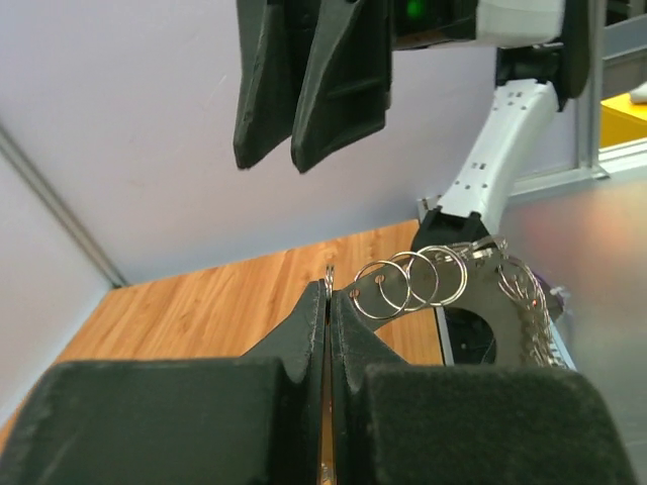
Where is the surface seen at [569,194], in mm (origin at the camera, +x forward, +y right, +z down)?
(642, 394, -85)

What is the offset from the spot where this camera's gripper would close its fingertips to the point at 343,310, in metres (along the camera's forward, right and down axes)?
(-0.037, 0.005, 0.000)

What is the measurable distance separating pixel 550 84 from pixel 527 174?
29.3cm

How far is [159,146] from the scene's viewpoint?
0.745 m

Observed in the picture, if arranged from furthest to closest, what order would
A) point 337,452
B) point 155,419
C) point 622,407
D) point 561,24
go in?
point 561,24, point 622,407, point 337,452, point 155,419

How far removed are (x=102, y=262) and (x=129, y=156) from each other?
11.37 inches

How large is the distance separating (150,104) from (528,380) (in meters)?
0.793

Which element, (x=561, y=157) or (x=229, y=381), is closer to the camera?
(x=229, y=381)

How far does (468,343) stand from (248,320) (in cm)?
34.9

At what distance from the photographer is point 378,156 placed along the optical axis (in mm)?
724

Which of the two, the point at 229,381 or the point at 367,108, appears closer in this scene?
the point at 229,381

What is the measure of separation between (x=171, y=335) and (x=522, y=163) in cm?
60.3

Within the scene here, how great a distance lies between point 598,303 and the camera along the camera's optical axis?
462mm

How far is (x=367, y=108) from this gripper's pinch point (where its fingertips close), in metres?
0.107

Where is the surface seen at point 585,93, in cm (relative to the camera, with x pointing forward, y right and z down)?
(61.9, 40.6, -24.2)

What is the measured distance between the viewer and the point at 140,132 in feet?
2.403

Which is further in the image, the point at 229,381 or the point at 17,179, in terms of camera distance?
the point at 17,179

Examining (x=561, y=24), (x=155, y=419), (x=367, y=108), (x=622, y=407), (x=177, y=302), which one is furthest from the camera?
(x=177, y=302)

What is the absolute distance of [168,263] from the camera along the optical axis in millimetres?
909

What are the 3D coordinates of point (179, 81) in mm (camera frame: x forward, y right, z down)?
(672, -258, -283)

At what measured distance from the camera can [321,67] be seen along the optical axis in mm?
165

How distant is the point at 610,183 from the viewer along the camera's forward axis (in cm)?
63.2

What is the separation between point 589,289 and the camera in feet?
1.584

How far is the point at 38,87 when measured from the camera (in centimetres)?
69.8

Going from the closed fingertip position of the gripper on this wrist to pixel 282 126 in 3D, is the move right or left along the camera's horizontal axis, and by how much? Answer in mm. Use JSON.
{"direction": "left", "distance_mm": 23}

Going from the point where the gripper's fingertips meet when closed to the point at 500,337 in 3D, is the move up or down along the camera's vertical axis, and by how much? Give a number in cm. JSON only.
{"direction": "down", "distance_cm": 2.2}

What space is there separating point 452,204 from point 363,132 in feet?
0.856
